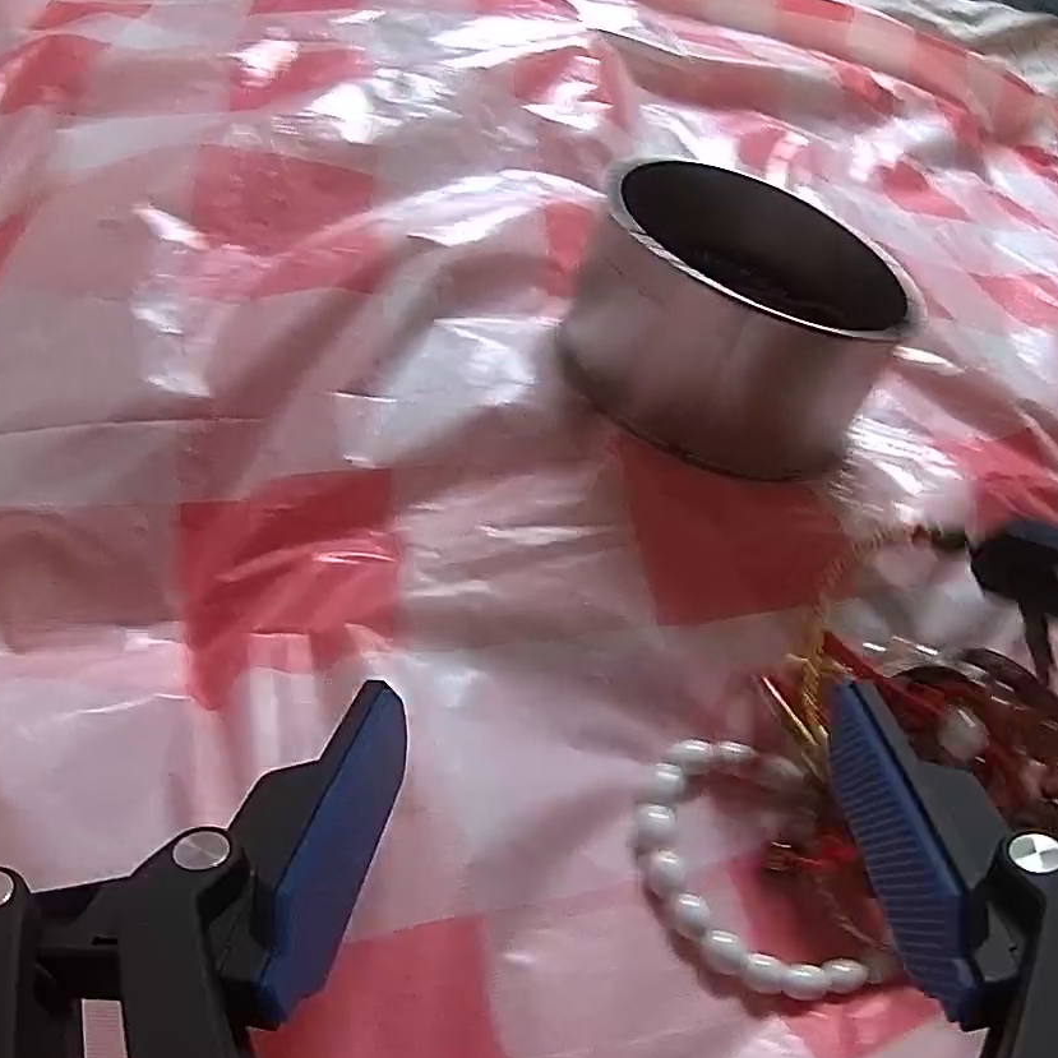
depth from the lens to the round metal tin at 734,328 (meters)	0.185
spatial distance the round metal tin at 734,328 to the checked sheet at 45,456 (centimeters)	16.4
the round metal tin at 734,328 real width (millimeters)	86
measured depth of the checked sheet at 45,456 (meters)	0.142
